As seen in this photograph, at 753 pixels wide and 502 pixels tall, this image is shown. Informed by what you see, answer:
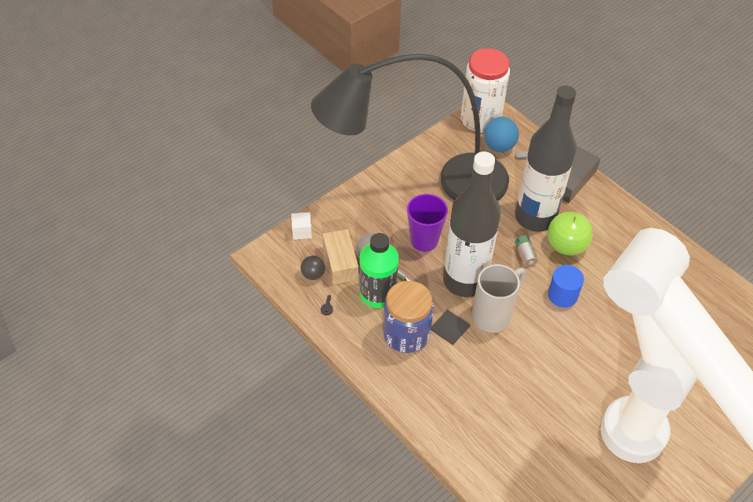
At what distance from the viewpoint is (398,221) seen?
161.3 cm

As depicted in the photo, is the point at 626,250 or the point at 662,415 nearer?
the point at 626,250

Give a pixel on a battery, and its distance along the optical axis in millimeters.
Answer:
(526, 251), 1546 millimeters

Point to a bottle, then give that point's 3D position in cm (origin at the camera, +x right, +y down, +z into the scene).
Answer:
[547,165], at (28.0, -13.9, 146.7)

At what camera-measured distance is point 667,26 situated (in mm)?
3398

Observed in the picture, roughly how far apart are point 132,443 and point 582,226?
1397 millimetres

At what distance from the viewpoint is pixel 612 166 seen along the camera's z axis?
2963 millimetres

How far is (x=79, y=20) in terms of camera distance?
3366 millimetres

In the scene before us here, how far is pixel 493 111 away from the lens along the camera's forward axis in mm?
1702

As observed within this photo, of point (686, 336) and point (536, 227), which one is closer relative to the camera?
point (686, 336)

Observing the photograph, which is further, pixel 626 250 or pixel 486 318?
pixel 486 318

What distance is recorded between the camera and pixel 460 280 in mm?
1482

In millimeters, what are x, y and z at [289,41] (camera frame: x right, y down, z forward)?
(-320, -771, 3312)

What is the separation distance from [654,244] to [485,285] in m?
0.419

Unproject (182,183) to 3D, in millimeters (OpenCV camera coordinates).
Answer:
(-625, -216, 2890)

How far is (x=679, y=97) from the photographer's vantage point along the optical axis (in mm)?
3165

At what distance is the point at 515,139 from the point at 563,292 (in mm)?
349

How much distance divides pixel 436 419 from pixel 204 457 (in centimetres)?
112.6

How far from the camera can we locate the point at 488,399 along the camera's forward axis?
1.402 metres
